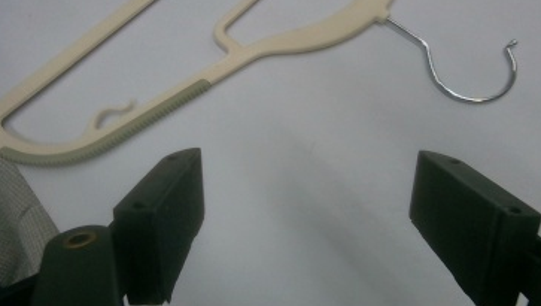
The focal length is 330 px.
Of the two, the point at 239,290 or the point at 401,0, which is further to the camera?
the point at 401,0

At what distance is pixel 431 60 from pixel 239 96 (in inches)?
4.36

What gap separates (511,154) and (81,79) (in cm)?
24.4

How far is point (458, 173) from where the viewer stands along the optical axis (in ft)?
0.266

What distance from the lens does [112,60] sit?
0.197m

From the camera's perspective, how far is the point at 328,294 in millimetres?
150

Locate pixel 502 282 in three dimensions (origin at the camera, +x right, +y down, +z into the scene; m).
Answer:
(0.050, 0.028, 0.069)

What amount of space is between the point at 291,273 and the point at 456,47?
0.156m

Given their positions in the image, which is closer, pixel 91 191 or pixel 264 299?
pixel 264 299

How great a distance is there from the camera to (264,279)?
154 mm

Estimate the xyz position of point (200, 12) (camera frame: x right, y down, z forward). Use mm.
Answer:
(-44, -89, 203)

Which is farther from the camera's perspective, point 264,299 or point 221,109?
point 221,109

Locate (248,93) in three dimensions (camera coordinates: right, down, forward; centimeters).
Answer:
(-1.3, -3.4, 18.4)

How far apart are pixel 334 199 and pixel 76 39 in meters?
0.184

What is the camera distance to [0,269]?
0.769 ft

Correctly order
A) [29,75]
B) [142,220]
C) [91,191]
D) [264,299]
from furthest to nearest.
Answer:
1. [29,75]
2. [91,191]
3. [264,299]
4. [142,220]

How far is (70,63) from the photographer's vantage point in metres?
0.196

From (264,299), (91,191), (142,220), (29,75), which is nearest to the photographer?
(142,220)

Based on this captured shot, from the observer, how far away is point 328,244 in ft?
0.514

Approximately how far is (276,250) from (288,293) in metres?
0.020

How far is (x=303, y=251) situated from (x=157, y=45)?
0.148 meters

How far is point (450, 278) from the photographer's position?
0.148m

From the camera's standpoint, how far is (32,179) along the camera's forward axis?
17.8 cm
